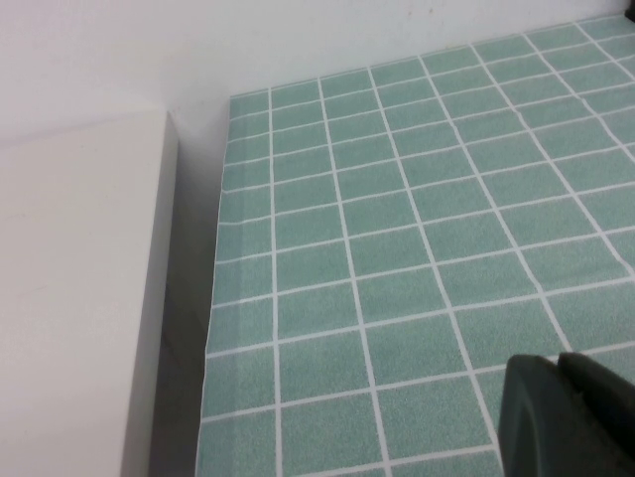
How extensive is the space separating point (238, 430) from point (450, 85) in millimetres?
383

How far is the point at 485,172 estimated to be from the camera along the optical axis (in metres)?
0.46

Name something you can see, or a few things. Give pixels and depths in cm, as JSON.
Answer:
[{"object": "white ledge", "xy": [68, 298], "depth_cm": 39.8}]

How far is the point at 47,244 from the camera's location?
17.59 inches

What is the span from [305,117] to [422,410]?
13.07 inches

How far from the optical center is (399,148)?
1.645ft

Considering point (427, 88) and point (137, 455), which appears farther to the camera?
point (427, 88)

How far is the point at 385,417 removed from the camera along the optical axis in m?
0.32

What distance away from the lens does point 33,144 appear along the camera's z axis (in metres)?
0.58

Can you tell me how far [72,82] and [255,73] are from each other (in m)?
0.17

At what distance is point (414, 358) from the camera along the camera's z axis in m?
0.34

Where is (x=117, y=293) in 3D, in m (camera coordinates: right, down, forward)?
(-0.132, 0.032, 0.395)

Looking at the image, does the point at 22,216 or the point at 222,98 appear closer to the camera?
the point at 22,216

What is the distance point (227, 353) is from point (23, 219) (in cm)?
22.9

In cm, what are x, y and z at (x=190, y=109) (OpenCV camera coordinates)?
(-12.8, -13.4, 60.1)

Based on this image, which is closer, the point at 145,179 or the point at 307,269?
the point at 307,269

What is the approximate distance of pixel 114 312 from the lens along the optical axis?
0.38m

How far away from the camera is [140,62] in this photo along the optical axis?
559mm
